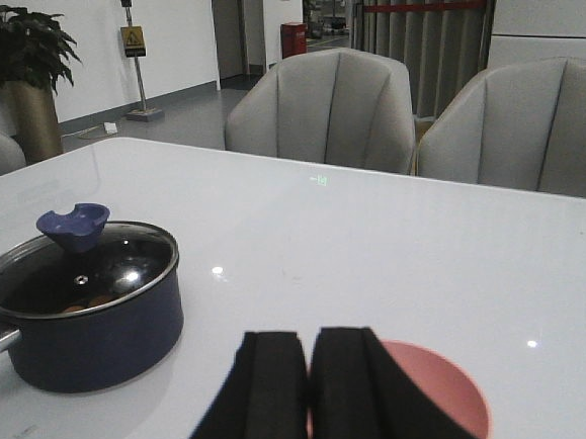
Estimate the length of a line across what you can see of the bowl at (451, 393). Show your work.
Actual span ≈ 9.3 cm
Edges: (399, 341), (490, 425)
Apparent span = √((490 - 399)² + (425 - 341)²) = 124 px
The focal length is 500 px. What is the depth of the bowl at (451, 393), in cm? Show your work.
Distance = focal length · actual span / apparent span = 500 · 9.3 / 124 = 37.5 cm
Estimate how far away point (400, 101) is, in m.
1.124
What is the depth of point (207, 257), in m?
0.660
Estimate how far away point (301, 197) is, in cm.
83.5
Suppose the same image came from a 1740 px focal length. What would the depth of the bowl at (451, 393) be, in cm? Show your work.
Distance = focal length · actual span / apparent span = 1740 · 9.3 / 124 = 130.5 cm
